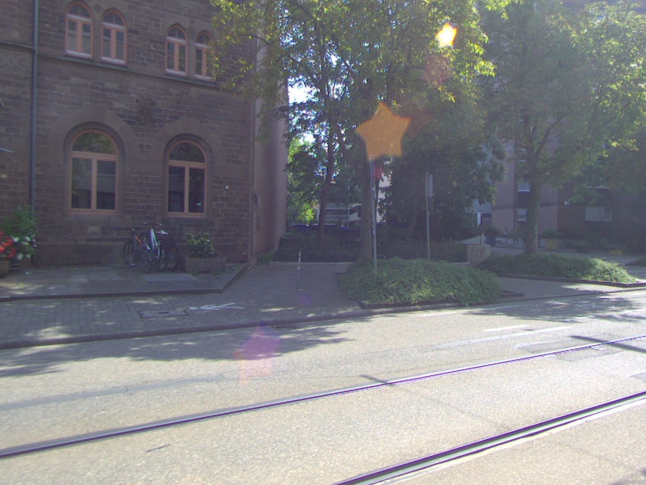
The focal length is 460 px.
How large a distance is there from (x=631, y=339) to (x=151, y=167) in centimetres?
1214

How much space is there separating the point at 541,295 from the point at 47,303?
11.1 m

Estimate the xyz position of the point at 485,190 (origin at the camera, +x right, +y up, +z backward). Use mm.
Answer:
(8374, 2540, -23506)

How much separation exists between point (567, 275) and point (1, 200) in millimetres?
16555

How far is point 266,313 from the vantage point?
28.1 feet

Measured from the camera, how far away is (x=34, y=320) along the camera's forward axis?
7493mm

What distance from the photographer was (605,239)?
3637cm

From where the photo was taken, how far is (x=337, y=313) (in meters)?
8.94

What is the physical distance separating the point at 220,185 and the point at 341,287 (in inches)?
217

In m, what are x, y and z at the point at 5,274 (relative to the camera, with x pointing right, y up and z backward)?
(-6.95, -0.68, -10.48)

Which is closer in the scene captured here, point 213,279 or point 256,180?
point 213,279

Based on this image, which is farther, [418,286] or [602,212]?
[602,212]

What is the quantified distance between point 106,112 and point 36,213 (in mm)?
3135

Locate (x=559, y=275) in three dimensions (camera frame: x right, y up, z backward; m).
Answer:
(8.06, -1.07, -15.51)

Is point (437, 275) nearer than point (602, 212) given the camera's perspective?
Yes

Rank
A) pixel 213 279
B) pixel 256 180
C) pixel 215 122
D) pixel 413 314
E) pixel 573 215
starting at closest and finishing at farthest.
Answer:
pixel 413 314 < pixel 213 279 < pixel 215 122 < pixel 256 180 < pixel 573 215

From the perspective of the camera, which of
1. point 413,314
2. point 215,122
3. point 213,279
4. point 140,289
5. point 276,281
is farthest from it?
point 215,122

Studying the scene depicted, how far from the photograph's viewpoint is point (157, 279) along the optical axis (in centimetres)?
1068

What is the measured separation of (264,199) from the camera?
21735 mm

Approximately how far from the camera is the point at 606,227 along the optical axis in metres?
40.0

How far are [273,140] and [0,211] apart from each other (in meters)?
17.7

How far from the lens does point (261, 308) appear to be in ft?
29.1

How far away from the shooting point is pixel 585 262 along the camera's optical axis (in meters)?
15.9
